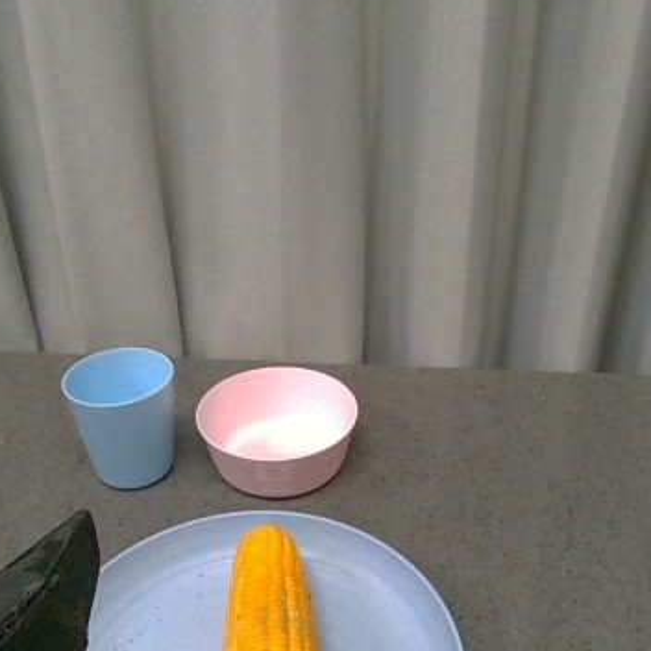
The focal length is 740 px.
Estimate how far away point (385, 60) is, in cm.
59.4
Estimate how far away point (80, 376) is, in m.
0.540
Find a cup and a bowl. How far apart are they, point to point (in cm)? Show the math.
Cup: pixel (106, 387), depth ≈ 55.7 cm
Bowl: pixel (274, 424), depth ≈ 60.5 cm
Difference across the image ≈ 12.8 cm
Depth difference = 60.5 - 55.7 = 4.8 cm
Total distance = sqrt(difference across the image^2 + depth difference^2) = sqrt(12.8^2 + 4.8^2) = 13.7 cm
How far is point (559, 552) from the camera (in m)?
0.485
